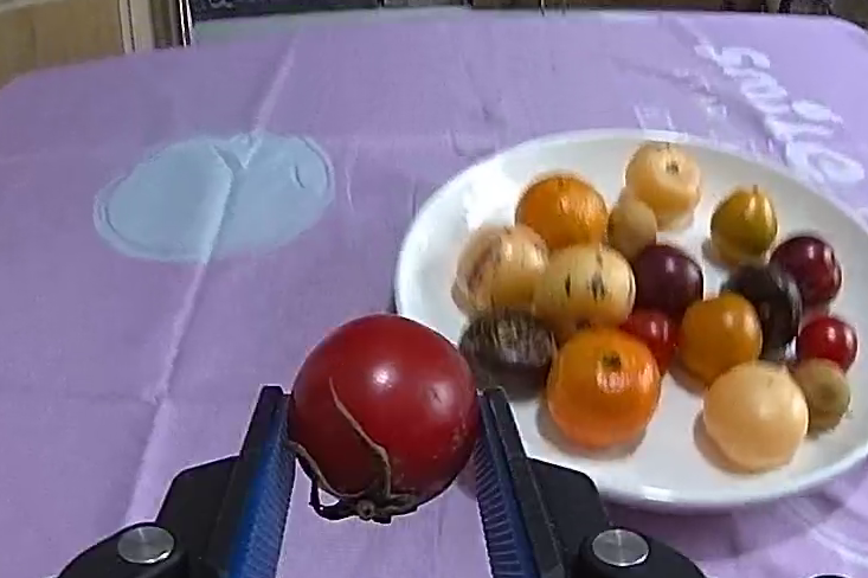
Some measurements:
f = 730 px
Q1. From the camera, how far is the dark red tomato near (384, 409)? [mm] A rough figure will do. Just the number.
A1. 106

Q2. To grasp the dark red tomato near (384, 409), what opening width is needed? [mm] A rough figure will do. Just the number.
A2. 30

